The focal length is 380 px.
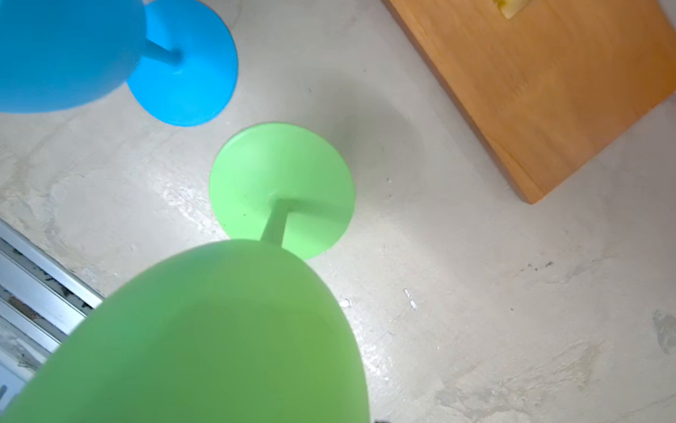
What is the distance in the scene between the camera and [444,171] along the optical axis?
0.26 metres

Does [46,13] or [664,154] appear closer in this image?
[46,13]

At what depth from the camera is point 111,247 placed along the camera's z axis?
0.958ft

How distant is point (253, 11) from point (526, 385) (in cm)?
31.8

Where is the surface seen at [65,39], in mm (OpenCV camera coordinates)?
(-80, -47, 124)

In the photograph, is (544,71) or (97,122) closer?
(544,71)

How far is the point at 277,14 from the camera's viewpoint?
25.9 cm

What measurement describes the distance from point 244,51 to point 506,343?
26.8cm

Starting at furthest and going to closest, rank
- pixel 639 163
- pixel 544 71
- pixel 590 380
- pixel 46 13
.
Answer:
pixel 590 380 > pixel 639 163 > pixel 544 71 > pixel 46 13

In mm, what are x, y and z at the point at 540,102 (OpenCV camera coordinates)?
(125, -62, 230)

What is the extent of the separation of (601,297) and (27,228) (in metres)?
0.42

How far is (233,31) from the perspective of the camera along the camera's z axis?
263 millimetres

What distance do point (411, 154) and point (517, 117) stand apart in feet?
0.23

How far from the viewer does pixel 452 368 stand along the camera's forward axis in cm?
28.3

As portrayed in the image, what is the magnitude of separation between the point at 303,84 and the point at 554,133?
0.539 feet

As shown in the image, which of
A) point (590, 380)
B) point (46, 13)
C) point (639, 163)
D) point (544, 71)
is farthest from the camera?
point (590, 380)

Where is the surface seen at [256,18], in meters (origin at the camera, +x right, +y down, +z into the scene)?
(-0.051, -0.115, 0.260)

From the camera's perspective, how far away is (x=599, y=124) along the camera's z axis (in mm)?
228

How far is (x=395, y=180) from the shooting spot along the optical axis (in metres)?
0.27

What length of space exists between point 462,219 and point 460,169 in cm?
3.3

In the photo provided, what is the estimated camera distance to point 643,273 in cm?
25.9

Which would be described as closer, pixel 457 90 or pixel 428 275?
pixel 457 90

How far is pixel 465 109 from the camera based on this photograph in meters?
0.24
